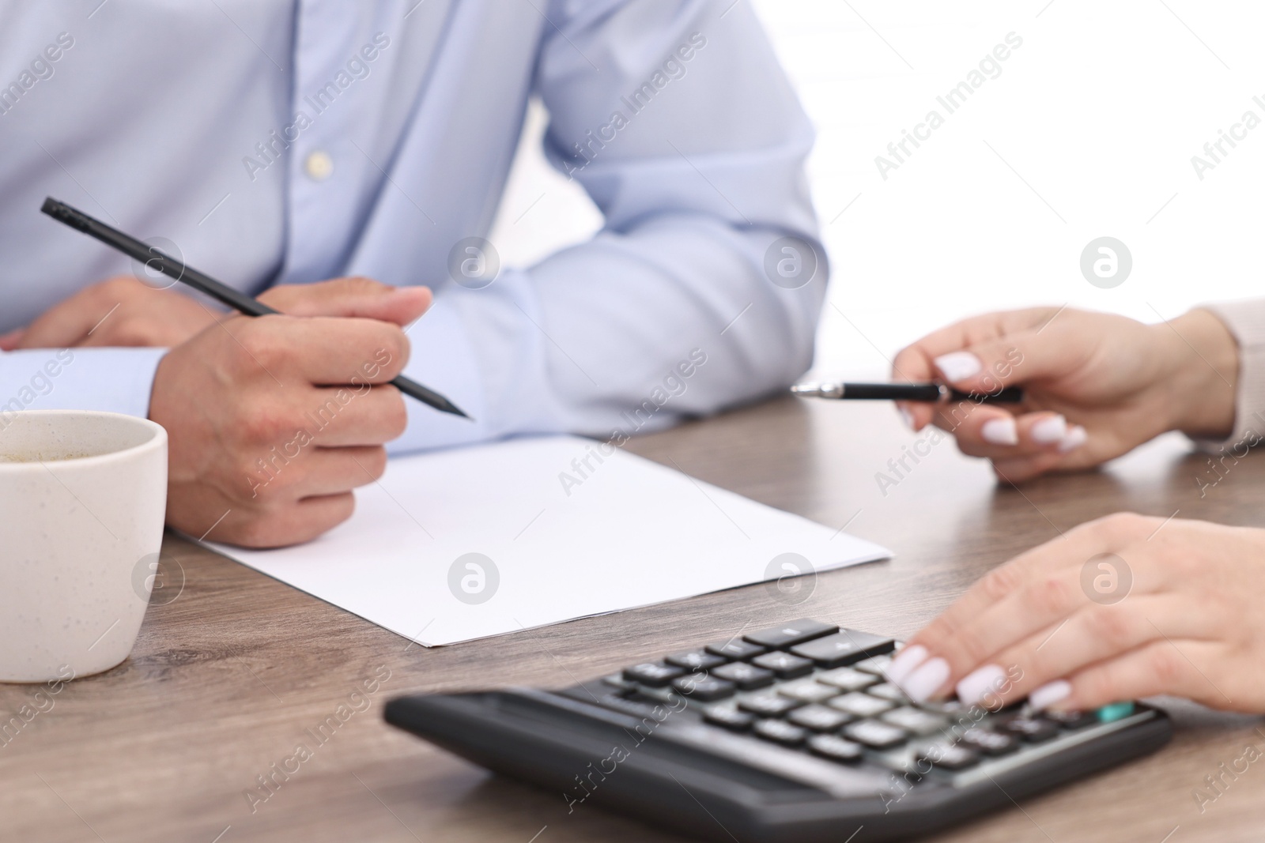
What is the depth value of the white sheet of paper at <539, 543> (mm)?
665 mm
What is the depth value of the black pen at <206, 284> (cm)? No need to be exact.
68 cm
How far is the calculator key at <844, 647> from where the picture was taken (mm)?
530 mm
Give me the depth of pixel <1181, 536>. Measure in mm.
541 mm
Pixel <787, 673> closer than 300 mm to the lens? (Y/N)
N
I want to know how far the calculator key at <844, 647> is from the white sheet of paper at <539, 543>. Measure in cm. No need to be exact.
17 cm
